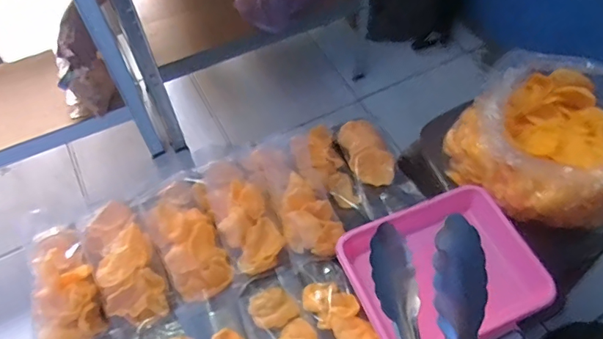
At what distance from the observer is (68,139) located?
143.2 cm

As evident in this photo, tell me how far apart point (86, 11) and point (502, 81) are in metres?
0.785

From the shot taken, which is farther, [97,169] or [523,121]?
[97,169]

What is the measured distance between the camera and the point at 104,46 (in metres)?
1.029

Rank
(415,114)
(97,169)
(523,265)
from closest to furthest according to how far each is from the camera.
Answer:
1. (523,265)
2. (97,169)
3. (415,114)

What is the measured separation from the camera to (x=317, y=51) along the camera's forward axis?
151.7 cm

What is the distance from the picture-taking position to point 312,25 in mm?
1523

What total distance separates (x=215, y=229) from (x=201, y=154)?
73.7cm

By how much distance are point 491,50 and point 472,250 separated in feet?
4.668

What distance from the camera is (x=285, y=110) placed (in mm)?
1552

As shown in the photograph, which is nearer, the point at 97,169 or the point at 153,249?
the point at 153,249

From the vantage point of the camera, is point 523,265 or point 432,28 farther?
point 432,28

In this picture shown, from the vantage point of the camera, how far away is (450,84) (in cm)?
152.3

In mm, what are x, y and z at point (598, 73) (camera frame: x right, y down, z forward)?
(415, -134, 680)

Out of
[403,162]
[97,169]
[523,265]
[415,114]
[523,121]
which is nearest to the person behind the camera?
[523,265]

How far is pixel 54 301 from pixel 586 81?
0.772 meters

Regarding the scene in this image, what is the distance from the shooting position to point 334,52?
1.525 meters

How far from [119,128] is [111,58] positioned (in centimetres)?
31.9

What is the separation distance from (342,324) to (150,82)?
813 mm

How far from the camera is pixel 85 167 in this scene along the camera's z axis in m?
1.326

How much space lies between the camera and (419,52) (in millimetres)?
1552

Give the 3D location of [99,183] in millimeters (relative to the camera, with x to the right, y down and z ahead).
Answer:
(-546, 37, 1313)

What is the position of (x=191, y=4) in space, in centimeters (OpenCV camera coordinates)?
(-31.0, -46.5, 137.4)
